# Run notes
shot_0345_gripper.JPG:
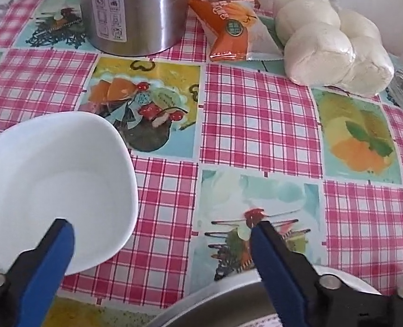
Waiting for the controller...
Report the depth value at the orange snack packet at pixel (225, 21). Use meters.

0.283

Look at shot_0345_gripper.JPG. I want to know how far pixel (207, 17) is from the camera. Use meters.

0.297

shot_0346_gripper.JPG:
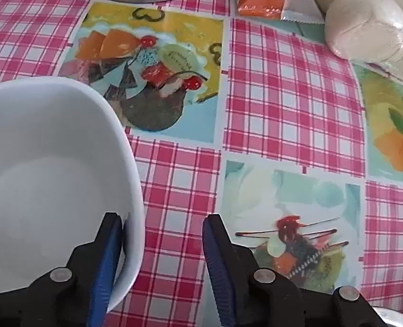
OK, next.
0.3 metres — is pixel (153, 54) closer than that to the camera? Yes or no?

yes

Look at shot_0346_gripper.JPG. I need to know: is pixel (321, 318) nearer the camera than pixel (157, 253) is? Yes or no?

yes

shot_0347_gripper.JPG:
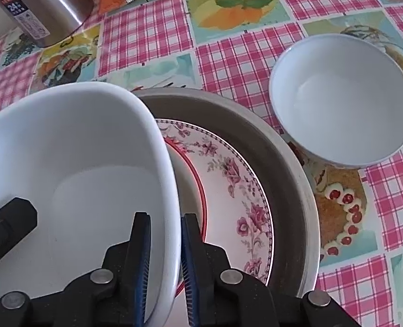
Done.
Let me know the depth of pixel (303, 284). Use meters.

0.141

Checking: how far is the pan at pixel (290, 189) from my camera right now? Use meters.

0.168

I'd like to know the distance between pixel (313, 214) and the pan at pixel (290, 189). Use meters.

0.021

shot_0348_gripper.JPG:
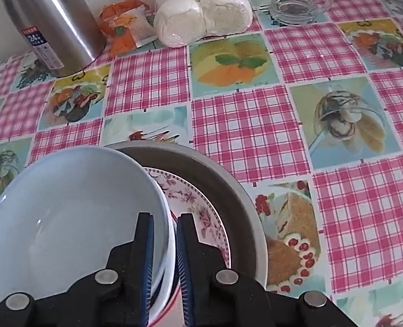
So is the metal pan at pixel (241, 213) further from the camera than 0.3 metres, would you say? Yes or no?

no

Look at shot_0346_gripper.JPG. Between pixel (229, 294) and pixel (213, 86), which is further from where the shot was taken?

pixel (213, 86)

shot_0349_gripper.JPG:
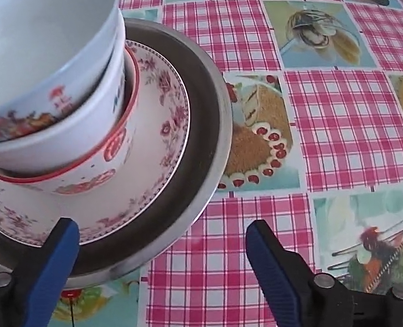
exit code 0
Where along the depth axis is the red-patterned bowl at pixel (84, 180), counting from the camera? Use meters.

0.147

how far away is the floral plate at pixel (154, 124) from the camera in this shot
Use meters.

0.210

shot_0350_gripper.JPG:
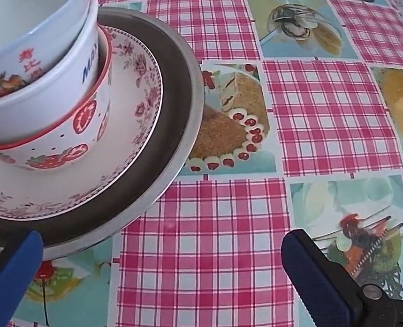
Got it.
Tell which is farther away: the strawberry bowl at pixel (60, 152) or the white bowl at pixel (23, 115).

strawberry bowl

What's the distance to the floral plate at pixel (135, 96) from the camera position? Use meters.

0.209

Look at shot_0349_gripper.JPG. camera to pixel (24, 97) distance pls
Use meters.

0.081

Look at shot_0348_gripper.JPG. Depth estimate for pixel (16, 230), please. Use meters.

0.148

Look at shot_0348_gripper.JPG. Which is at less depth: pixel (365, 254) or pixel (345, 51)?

pixel (365, 254)

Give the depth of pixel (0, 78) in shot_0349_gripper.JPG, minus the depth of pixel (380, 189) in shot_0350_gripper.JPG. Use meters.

-0.093

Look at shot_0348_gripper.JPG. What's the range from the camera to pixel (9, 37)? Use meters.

0.527

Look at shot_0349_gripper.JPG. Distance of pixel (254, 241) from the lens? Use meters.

0.109

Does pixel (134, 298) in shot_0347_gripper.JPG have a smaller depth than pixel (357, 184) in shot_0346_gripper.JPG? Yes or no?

yes

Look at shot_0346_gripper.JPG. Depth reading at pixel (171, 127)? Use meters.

0.183

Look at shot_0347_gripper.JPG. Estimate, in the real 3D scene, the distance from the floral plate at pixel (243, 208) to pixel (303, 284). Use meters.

0.065

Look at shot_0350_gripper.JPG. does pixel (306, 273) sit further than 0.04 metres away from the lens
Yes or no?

yes

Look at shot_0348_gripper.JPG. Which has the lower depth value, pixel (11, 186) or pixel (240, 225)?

pixel (11, 186)

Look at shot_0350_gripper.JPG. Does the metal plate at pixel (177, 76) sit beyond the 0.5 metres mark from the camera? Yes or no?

no

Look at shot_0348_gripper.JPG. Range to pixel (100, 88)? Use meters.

0.412

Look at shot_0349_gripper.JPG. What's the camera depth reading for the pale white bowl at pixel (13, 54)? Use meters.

0.126

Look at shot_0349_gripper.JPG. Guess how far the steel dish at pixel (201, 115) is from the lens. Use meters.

0.187

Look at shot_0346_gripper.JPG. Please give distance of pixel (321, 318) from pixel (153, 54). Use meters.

0.191

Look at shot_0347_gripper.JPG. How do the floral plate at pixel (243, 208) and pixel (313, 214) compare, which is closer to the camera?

pixel (313, 214)

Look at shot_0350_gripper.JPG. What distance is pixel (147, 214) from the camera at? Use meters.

0.207

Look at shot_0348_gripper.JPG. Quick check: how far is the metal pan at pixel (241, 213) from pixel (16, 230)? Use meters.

0.163

